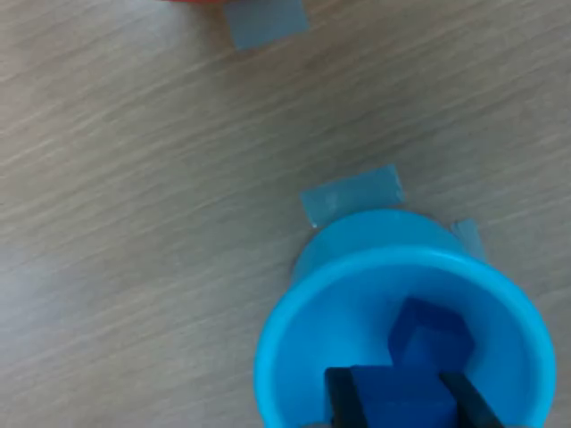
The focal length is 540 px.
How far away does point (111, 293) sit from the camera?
26.7 cm

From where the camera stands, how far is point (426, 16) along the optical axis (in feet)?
0.717

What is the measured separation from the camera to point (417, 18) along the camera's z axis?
219 millimetres

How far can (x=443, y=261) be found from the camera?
17.0 centimetres

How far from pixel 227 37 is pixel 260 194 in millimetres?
68

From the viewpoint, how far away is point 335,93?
0.230 metres

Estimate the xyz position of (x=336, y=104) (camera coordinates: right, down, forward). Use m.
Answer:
(0.022, -0.047, 0.231)

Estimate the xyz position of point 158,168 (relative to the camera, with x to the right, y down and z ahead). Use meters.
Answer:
(-0.057, -0.021, 0.246)

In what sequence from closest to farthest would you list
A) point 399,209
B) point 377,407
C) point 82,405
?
point 377,407 < point 399,209 < point 82,405

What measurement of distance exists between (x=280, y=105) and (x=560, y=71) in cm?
11.3

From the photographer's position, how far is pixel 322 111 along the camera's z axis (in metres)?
0.233

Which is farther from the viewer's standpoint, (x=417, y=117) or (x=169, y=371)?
(x=169, y=371)

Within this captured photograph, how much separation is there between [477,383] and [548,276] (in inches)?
2.43

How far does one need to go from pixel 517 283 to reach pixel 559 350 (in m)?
0.041

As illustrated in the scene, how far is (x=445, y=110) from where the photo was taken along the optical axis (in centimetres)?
22.9

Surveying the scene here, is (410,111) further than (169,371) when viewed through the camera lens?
No

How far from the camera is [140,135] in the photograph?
24.2cm
